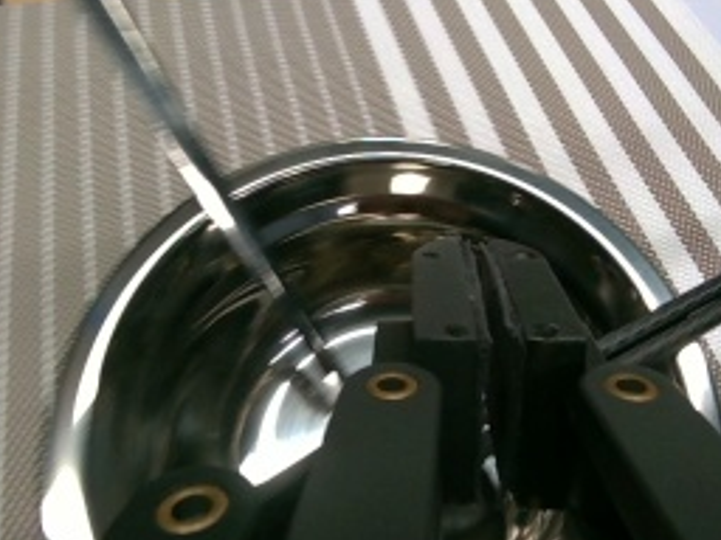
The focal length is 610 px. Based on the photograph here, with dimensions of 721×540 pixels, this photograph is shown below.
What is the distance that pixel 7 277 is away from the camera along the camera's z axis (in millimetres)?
205

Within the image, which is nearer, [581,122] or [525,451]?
[525,451]

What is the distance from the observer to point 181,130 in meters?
0.148

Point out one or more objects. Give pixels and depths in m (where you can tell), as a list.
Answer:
- striped placemat (556, 74): 0.246 m
- steel bowl (173, 383): 0.148 m
- thin metal handle (173, 153)

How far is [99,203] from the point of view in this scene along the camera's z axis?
21.8 centimetres

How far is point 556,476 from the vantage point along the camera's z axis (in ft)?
0.254

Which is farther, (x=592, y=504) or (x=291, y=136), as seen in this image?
(x=291, y=136)

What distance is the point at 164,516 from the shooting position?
0.059 meters

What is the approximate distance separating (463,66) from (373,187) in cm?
11.5

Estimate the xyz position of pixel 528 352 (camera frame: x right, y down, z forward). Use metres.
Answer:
(0.021, 0.010, 0.075)

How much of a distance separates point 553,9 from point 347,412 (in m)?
0.256

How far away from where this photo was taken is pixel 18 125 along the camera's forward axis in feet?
0.779

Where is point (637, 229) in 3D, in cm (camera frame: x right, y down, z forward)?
(9.8, -1.4, 20.6)

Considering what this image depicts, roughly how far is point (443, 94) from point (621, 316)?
131 millimetres

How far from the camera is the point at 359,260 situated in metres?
0.172

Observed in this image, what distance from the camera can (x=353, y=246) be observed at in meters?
0.170

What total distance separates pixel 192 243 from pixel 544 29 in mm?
191

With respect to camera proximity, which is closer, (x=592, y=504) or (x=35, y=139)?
(x=592, y=504)
